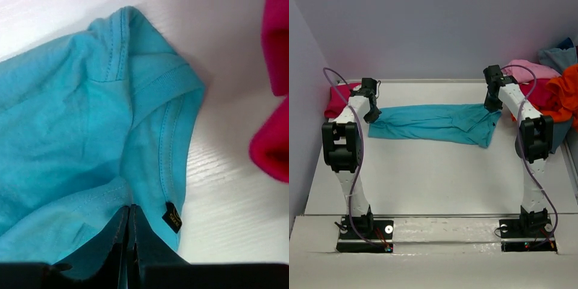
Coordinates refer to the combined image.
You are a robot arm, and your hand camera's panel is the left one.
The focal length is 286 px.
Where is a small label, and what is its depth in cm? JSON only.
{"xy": [172, 217], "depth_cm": 20.7}
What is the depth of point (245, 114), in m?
0.204
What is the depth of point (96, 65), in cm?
17.0
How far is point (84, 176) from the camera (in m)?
0.205
